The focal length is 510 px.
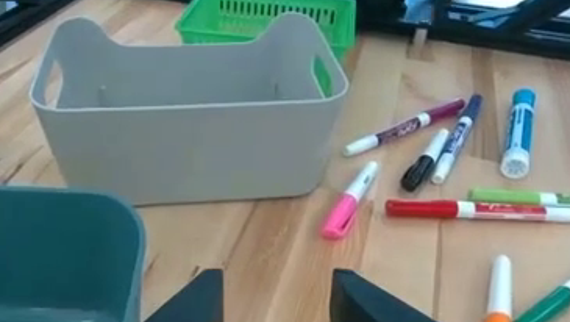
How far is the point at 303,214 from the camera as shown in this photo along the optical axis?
345 millimetres

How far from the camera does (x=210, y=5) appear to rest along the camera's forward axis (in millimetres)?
513

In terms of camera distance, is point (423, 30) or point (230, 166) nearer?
point (230, 166)

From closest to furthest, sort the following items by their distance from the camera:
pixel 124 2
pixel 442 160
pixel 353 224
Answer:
pixel 353 224
pixel 442 160
pixel 124 2

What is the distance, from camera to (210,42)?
44.5cm

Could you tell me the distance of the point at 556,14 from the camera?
21.75 inches

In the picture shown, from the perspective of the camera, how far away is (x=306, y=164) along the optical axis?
338mm

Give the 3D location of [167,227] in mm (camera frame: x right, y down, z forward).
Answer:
(-77, 44, 325)

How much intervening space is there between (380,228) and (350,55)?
0.260 meters

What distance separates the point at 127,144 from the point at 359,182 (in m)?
0.163

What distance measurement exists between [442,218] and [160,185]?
7.57 inches

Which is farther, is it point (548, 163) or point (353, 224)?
point (548, 163)

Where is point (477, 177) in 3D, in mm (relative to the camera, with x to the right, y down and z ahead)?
(143, 13, 395)

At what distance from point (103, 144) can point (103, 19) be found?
1.140ft

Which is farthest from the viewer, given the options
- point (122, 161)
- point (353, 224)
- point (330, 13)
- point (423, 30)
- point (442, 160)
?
point (423, 30)

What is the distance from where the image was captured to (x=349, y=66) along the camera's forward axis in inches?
20.82

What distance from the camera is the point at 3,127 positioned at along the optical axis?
0.401 m

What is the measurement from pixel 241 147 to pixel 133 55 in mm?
146

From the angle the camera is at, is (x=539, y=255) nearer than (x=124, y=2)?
Yes

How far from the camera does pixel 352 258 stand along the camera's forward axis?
31.7cm

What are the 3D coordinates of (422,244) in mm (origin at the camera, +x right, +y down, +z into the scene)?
(88, 54, 332)

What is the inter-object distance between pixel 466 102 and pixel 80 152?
345 mm

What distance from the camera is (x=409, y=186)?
370mm
